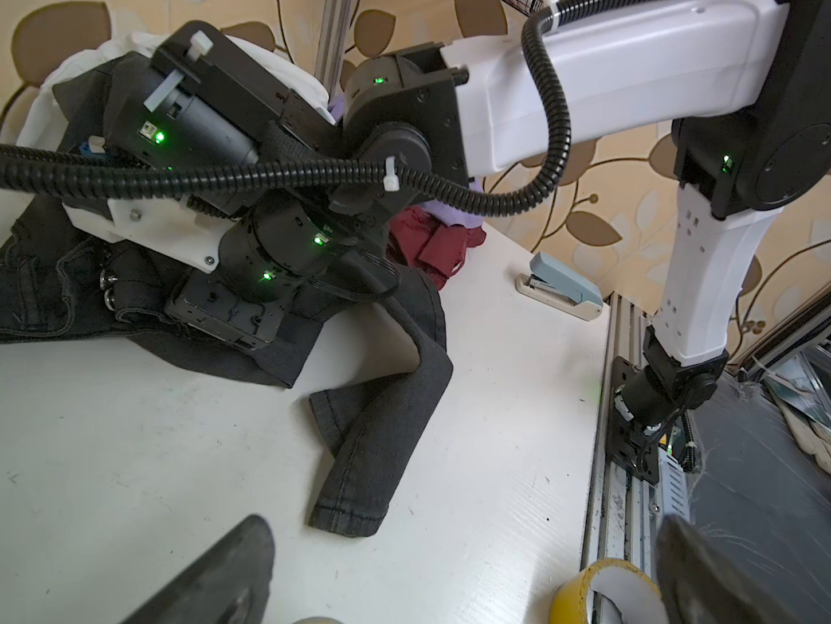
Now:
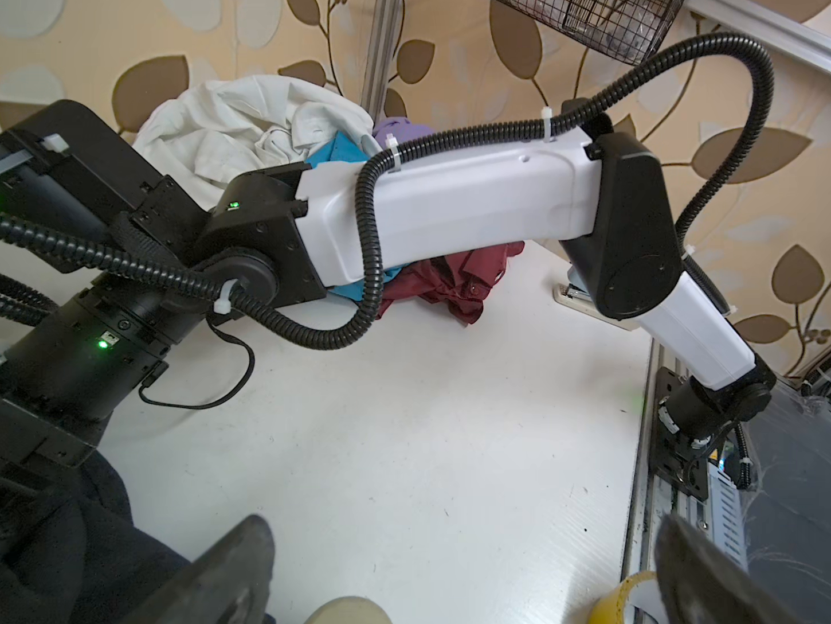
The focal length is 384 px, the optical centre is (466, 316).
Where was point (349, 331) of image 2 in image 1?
moved
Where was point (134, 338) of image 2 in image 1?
moved
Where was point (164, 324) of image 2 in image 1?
moved
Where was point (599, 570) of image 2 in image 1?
[560, 557]
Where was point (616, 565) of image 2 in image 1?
[576, 551]
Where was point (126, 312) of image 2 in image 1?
moved
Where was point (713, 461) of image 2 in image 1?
[663, 446]
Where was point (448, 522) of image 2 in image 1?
[412, 520]
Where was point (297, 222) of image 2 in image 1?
moved
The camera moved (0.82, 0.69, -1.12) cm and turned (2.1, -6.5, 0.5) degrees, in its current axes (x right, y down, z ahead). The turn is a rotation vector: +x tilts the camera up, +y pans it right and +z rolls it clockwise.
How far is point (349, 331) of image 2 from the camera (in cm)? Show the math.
Same point in image 1: it moved, so can't triangulate
Depth ≈ 19.1 cm
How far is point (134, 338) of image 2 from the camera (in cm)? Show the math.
Same point in image 1: it moved, so can't triangulate
Depth ≈ 20.5 cm
